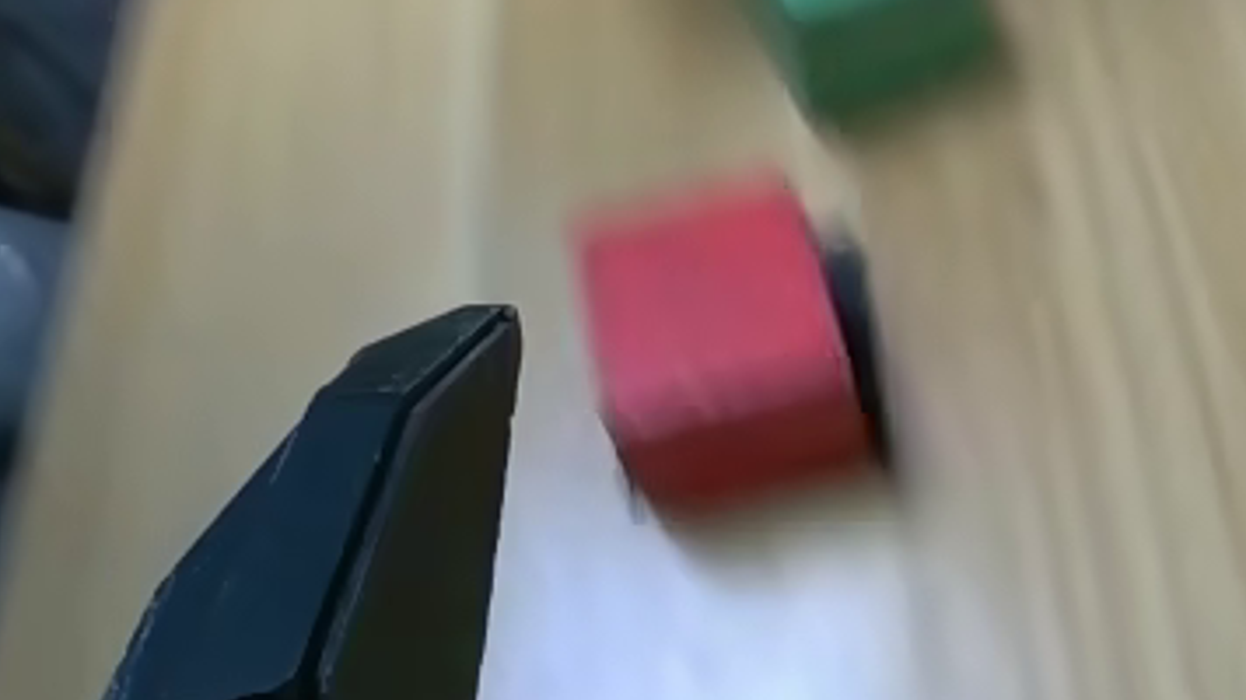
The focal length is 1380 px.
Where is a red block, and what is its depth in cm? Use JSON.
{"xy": [726, 379], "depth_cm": 21.3}
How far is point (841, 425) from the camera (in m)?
0.226
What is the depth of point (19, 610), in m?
0.246
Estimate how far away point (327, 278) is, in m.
0.277
